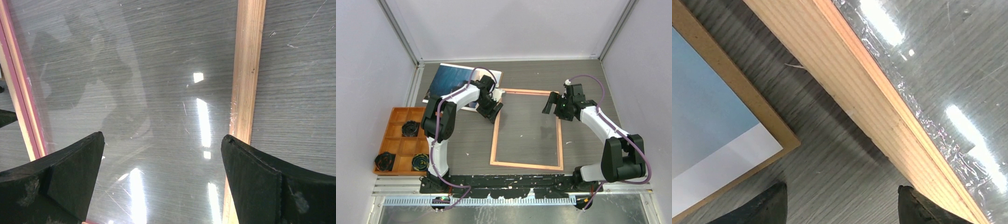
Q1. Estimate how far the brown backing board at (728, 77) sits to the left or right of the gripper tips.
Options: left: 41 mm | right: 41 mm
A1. left: 41 mm

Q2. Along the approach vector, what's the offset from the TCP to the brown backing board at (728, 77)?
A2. 8 mm

